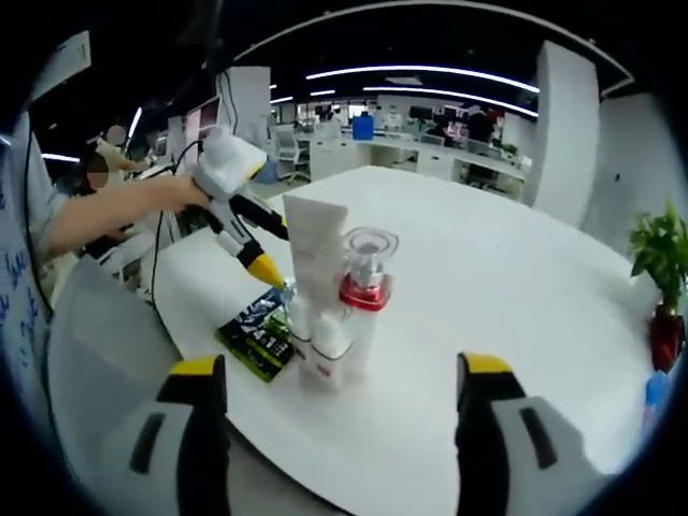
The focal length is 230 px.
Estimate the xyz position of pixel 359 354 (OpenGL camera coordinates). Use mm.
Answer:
(15, -90, -195)

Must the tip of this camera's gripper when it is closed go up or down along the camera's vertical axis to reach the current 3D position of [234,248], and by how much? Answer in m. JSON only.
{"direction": "up", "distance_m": 0.064}

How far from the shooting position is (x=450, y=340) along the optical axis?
26.6cm

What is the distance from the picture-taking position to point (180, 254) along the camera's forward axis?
1.452 feet

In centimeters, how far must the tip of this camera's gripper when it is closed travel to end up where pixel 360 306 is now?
4.2

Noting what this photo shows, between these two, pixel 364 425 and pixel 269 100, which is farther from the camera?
pixel 269 100

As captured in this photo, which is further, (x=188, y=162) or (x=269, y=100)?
(x=269, y=100)

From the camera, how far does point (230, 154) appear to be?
0.208 m

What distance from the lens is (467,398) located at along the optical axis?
0.068 m

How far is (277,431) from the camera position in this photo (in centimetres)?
17.0

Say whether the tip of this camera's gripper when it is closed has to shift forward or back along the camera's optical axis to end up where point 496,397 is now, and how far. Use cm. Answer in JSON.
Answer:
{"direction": "back", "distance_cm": 7.0}

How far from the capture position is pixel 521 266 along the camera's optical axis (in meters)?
0.403

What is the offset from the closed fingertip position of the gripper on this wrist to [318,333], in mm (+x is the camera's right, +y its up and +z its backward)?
(-30, -4, -38)

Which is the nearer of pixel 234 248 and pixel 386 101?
pixel 234 248

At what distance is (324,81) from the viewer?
4.533m

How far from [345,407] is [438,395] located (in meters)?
0.103

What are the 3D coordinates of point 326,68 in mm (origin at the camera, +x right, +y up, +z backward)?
(-394, 4416, -3937)

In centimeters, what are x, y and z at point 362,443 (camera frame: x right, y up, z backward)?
(1.9, -18.1, -16.3)

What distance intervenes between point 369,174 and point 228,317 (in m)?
0.897

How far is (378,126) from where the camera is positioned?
4.812 m

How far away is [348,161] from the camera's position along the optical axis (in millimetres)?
2701

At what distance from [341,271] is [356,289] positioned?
0.75 inches

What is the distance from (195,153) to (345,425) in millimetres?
876

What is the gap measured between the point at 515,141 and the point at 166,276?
5490mm

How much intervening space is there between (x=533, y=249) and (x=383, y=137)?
337.4 cm

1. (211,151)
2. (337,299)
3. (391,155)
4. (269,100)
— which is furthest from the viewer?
(269,100)

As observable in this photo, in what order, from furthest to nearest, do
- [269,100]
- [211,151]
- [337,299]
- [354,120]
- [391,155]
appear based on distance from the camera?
[269,100], [391,155], [354,120], [211,151], [337,299]
